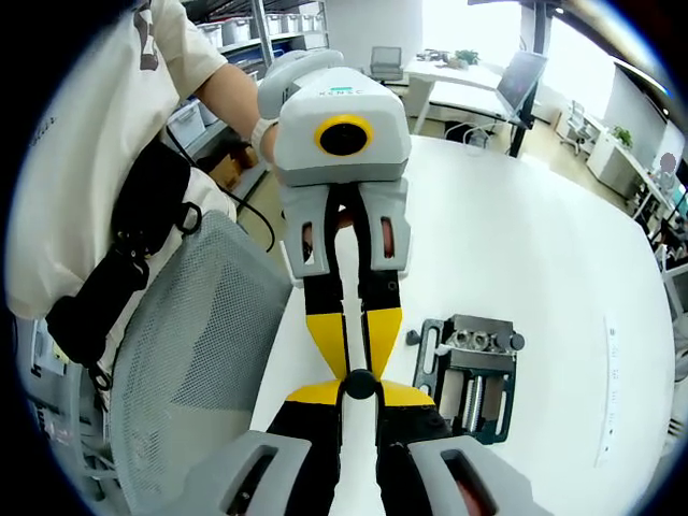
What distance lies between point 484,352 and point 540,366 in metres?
0.12

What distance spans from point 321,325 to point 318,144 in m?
0.10

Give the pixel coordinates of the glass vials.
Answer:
(473, 340)

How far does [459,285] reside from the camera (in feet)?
0.98

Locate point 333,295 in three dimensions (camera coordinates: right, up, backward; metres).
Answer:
(-0.012, -0.013, -0.131)

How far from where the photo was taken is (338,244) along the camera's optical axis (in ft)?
1.16

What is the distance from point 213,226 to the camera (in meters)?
0.24

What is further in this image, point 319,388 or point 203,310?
point 203,310

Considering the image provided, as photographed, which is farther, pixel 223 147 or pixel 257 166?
pixel 257 166

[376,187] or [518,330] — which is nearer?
[376,187]

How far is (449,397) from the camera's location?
20.4cm

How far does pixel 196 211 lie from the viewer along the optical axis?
211mm

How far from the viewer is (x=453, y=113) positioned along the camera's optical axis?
167.0 cm

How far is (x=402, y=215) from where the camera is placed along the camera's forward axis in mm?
137

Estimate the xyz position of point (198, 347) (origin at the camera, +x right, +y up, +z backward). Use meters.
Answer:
(-0.205, -0.099, -0.236)

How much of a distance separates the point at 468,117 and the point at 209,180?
91.25 inches

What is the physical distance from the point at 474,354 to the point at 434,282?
0.12 metres

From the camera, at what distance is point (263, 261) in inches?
12.20
